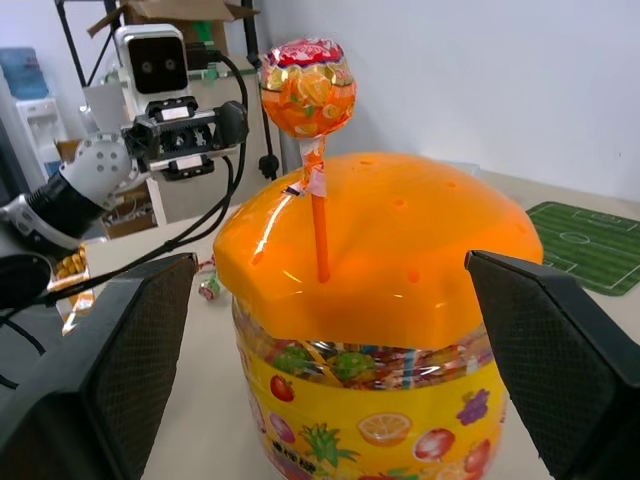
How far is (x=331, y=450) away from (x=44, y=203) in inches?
12.68

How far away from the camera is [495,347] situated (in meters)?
0.092

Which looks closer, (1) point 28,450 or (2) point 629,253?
(1) point 28,450

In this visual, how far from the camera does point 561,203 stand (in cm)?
67.8

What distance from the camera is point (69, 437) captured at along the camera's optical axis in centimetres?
6.0

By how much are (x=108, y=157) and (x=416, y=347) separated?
31.1 cm

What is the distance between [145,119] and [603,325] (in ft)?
1.074

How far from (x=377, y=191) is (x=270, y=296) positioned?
0.060 metres

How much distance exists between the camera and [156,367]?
0.077 m

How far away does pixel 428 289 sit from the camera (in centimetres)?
13.0

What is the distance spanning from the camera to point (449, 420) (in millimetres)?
156

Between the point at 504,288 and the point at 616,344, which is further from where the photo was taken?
the point at 504,288

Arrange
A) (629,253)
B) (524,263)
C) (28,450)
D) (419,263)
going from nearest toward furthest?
1. (28,450)
2. (524,263)
3. (419,263)
4. (629,253)

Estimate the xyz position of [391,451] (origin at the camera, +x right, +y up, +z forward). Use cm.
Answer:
(3.1, -8.7, 15.9)

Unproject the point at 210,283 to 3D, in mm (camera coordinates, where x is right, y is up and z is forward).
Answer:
(-135, -58, 512)

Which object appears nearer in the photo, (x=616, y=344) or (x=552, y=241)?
(x=616, y=344)

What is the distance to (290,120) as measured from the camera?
0.105m

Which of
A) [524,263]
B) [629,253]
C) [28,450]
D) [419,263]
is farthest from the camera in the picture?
[629,253]

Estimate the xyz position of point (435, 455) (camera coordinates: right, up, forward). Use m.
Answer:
(0.050, -0.090, 0.163)

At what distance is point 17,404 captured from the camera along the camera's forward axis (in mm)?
57

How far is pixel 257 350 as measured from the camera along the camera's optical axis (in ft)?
0.552

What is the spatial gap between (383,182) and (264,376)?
9.7 cm
